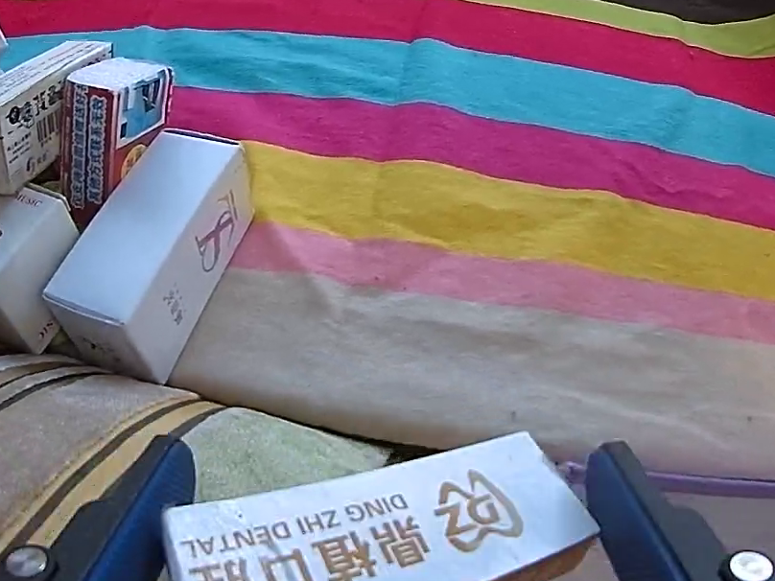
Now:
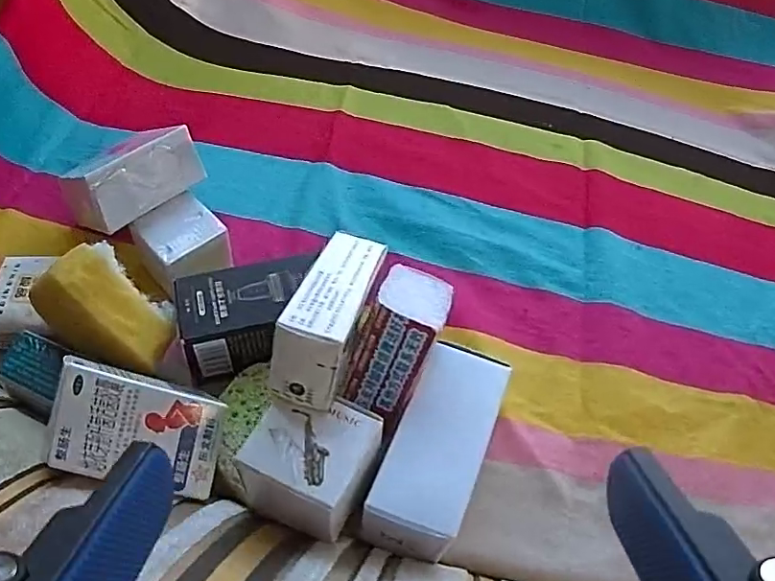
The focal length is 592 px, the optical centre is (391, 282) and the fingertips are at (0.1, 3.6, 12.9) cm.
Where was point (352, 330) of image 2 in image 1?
[35, 107]
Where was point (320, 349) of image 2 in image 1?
out of view
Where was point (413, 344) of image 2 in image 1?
[97, 114]
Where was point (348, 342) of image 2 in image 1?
[36, 123]
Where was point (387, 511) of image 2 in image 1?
[63, 299]
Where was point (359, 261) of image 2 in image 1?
[71, 55]
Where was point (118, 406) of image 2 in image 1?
out of view
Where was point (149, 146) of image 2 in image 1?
out of view
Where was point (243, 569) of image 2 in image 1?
out of view
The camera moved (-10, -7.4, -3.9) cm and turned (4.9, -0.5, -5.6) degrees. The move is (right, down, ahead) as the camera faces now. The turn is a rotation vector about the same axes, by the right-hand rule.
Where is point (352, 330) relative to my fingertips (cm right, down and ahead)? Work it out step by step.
In image 1: (35, 107)
Lens distortion: too large to triangulate
Depth ≈ 20.7 cm
Right of the camera = (x − centre x) × depth / focal length = (352 − 391) × 20.7 / 592 = -1.4 cm
Down from the camera = (y − centre y) × depth / focal length = (330 − 282) × 20.7 / 592 = 1.7 cm
Offset = (right, down, depth) − fingertips = (-1.4, 1.7, 20.7) − (0.1, 3.6, 12.9) = (-1.5, -1.9, 7.8) cm
Between the fingers? no
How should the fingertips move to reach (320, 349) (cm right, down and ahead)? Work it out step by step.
In image 1: out of view, so can't triangulate
Depth ≈ 19.5 cm
Right of the camera = (x − centre x) × depth / focal length = (320 − 391) × 19.5 / 592 = -2.3 cm
Down from the camera = (y − centre y) × depth / focal length = (349 − 282) × 19.5 / 592 = 2.2 cm
Offset = (right, down, depth) − fingertips = (-2.3, 2.2, 19.5) − (0.1, 3.6, 12.9) = (-2.4, -1.4, 6.6) cm
Between the fingers? no
